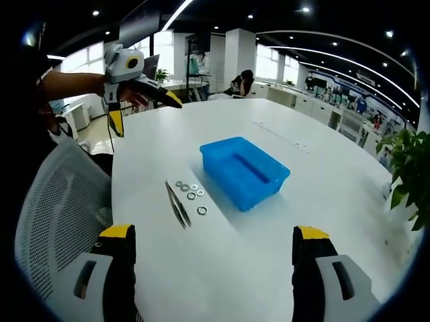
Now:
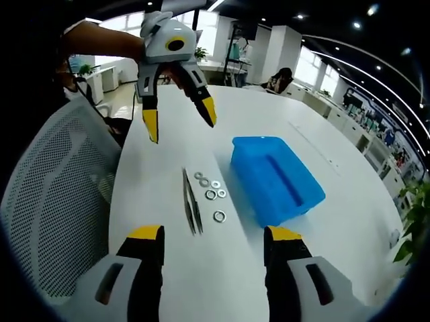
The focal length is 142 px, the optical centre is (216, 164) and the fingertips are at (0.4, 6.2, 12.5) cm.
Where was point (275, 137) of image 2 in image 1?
[237, 137]
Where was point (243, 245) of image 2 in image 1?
[227, 229]
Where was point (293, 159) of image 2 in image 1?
[255, 150]
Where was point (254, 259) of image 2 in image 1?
[240, 239]
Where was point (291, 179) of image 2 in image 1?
[257, 167]
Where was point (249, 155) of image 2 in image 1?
[216, 157]
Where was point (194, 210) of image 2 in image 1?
[181, 209]
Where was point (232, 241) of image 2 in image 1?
[217, 227]
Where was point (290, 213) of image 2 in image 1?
[262, 194]
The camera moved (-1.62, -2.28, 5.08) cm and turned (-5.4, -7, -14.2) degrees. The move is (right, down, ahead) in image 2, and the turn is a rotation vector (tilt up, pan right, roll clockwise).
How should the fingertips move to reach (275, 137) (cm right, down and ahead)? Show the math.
In image 1: (237, 137)
Lens distortion: too large to triangulate
Estimated depth ~ 28.7 cm
Right of the camera ~ 12.8 cm
Down from the camera ~ -5.7 cm
Offset = (right, down, depth) - fingertips = (12.8, -5.7, 28.7) - (0.4, 6.2, 12.5) = (12.4, -11.9, 16.2) cm
Between the fingers? no
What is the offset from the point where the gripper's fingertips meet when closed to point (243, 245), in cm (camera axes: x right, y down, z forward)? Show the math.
In image 1: (227, 229)
Lens distortion: too large to triangulate
Estimated depth ~ 17.0 cm
Right of the camera ~ 3.8 cm
Down from the camera ~ 11.3 cm
Offset = (right, down, depth) - fingertips = (3.8, 11.3, 17.0) - (0.4, 6.2, 12.5) = (3.4, 5.1, 4.5) cm
Between the fingers? no
